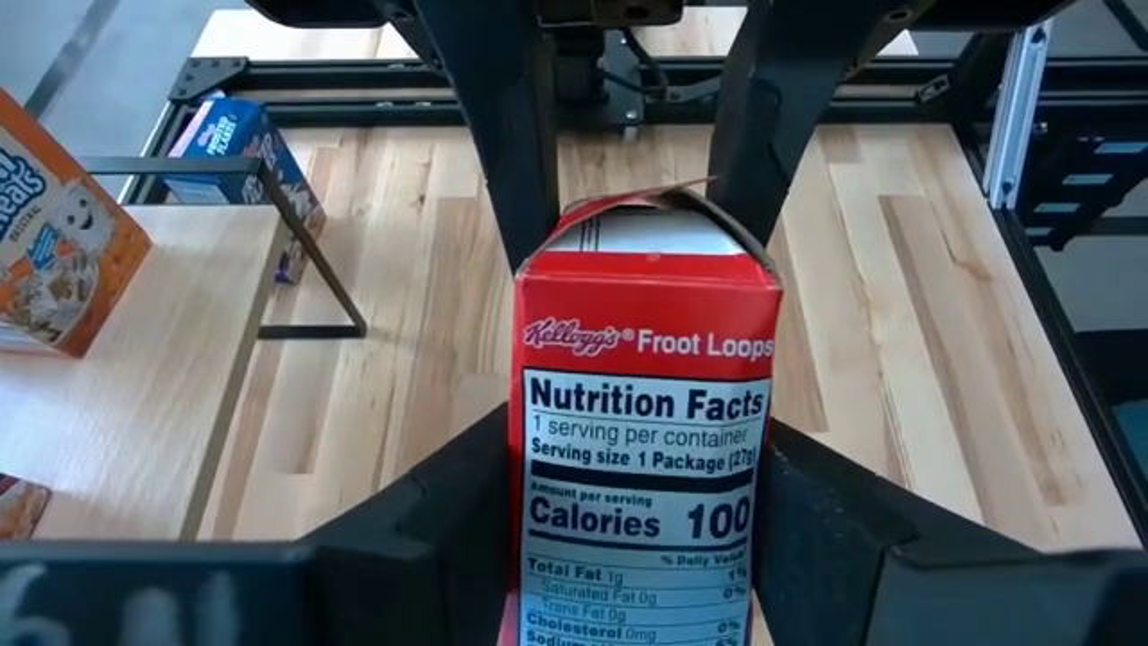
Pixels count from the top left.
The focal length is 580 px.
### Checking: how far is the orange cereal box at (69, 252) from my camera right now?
25.8cm

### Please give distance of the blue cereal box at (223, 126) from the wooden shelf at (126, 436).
22.5cm

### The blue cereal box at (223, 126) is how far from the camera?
38.2cm

